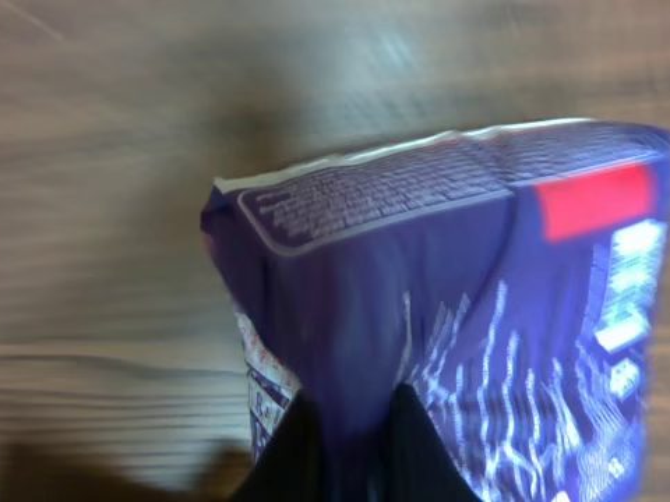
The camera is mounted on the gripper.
the spot at pixel column 432, row 117 or the spot at pixel column 633, row 420 nearer camera: The spot at pixel column 432, row 117
the spot at pixel column 448, row 32 camera distance: 5.6 inches
dist the spot at pixel column 653, row 211 to the spot at pixel column 432, row 117: 3.7 inches
the spot at pixel column 644, row 325 distance to camera: 7.2 inches
depth to the spot at pixel column 653, row 211: 6.6 inches
camera range to the spot at pixel column 282, row 78: 5.5 inches
the spot at pixel column 660, row 144 observed depth: 6.4 inches
3D dist the spot at pixel column 633, row 420 to the spot at pixel column 282, row 78: 8.0 inches
